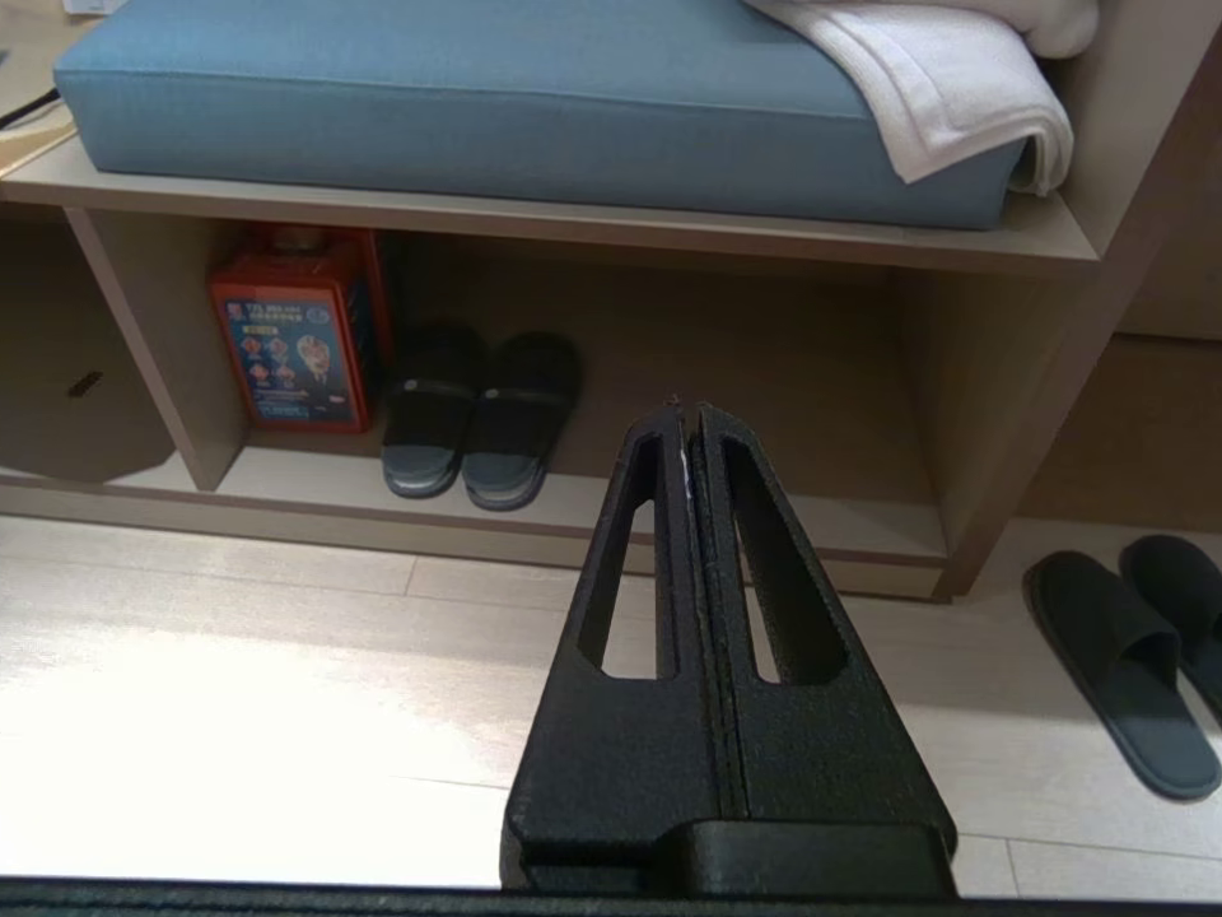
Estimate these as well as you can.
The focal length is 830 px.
Let's figure out how wide the slipper at column 1106, row 632 is. Answer in a sentence. Answer: In reality, the slipper at column 1106, row 632 is 10.3 centimeters wide.
Depth of the slipper at column 1106, row 632 from the viewer? Answer in a sentence. Answer: The depth of the slipper at column 1106, row 632 is 82.4 centimeters.
